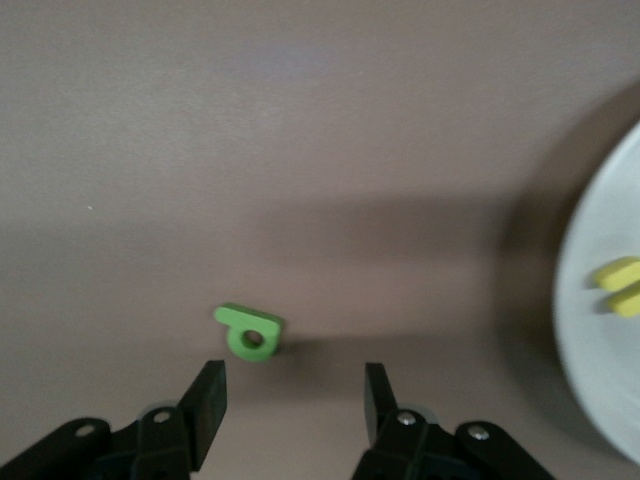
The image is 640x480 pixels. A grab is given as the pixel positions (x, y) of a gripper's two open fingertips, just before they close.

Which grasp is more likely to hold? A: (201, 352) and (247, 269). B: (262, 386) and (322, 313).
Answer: A

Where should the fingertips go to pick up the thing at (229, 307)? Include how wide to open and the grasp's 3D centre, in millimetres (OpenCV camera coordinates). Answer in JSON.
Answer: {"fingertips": [[237, 371], [258, 288]], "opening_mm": 46, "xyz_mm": [-37, 45, 194]}

